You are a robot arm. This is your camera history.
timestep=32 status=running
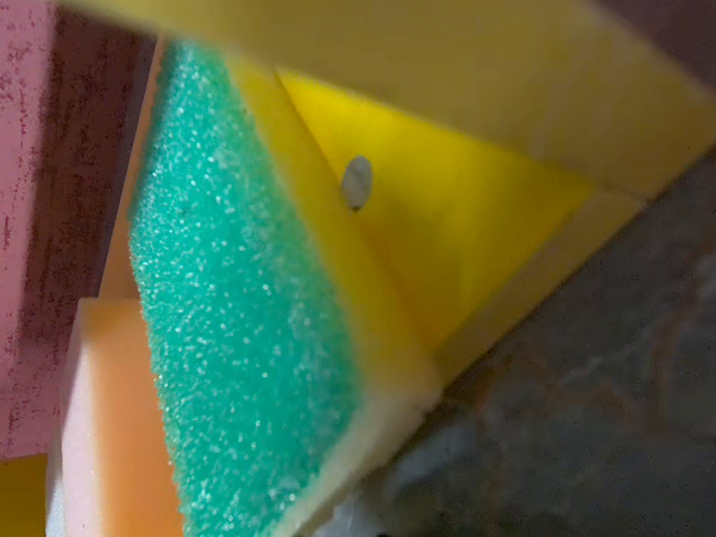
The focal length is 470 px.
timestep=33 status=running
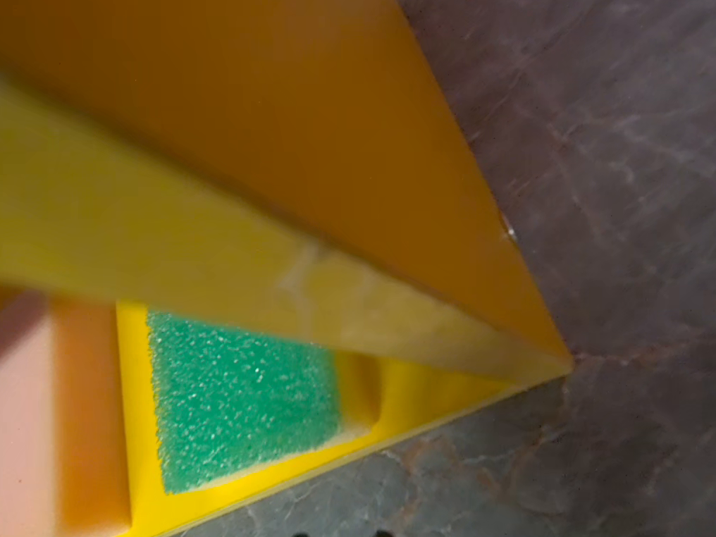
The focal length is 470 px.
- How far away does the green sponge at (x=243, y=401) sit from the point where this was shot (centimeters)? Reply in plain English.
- The distance between the lens and the green sponge at (x=243, y=401) is 12.8 centimeters.
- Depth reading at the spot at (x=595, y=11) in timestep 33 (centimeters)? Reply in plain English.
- From where the picture was taken, the spot at (x=595, y=11) in timestep 33 is about 13.5 centimeters away.
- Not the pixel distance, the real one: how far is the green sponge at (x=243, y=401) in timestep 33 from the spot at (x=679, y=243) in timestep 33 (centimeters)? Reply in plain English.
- The estimated distance from the spot at (x=679, y=243) in timestep 33 to the green sponge at (x=243, y=401) in timestep 33 is 11.3 centimeters.
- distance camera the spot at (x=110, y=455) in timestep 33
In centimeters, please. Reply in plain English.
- The spot at (x=110, y=455) in timestep 33 has a depth from the camera of 17.7 centimeters.
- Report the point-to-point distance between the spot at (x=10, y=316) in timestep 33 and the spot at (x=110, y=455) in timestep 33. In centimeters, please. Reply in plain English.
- The spot at (x=10, y=316) in timestep 33 and the spot at (x=110, y=455) in timestep 33 sit about 7.6 centimeters from each other.
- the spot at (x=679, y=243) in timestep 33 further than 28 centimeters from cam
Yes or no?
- no
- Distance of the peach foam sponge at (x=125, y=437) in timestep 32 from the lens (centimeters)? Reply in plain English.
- From where the picture was taken, the peach foam sponge at (x=125, y=437) in timestep 32 is about 15.3 centimeters away.
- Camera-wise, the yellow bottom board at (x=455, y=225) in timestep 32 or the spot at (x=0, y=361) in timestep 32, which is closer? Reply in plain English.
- Comparing how far the yellow bottom board at (x=455, y=225) in timestep 32 and the spot at (x=0, y=361) in timestep 32 are from the camera, the nearer is the yellow bottom board at (x=455, y=225) in timestep 32.
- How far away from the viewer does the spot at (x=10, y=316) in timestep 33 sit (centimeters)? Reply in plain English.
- The spot at (x=10, y=316) in timestep 33 appears at a camera distance of 19.8 centimeters.
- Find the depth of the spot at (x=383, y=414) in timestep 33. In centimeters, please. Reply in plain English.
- Measured from the camera, the spot at (x=383, y=414) in timestep 33 is 13.5 centimeters away.
